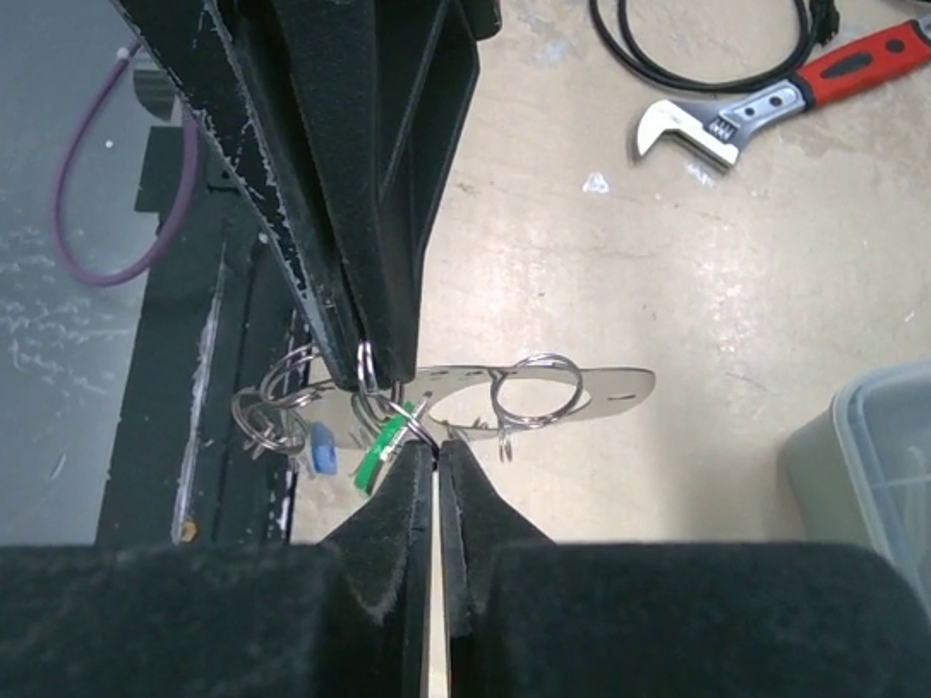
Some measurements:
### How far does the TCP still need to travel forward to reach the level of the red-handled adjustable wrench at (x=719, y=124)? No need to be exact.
35 centimetres

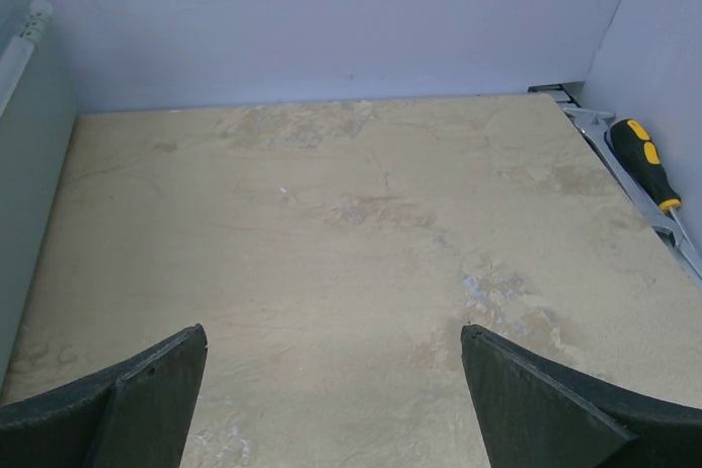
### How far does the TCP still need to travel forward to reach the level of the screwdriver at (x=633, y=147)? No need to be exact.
26 centimetres

